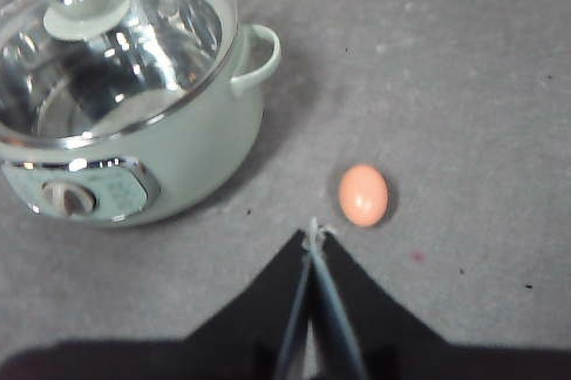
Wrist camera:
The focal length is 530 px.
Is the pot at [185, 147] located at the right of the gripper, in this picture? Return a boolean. false
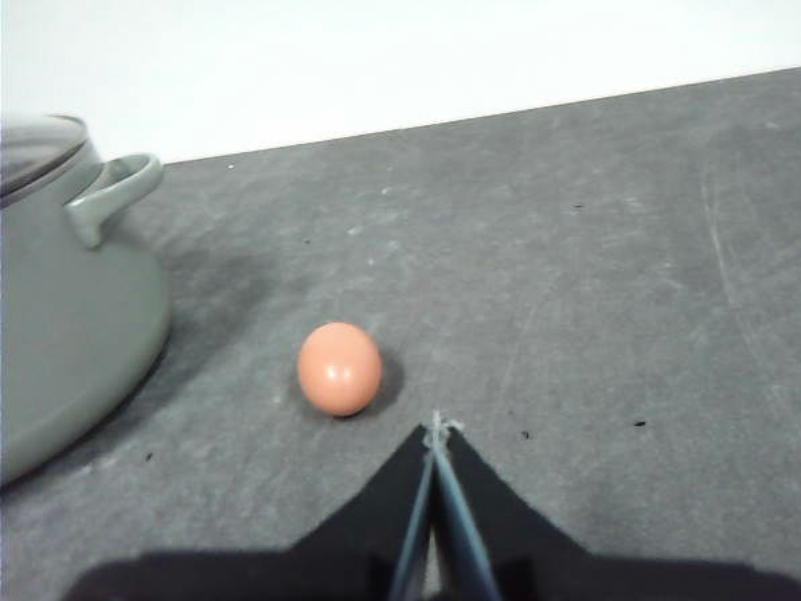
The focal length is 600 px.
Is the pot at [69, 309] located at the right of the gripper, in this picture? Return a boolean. false
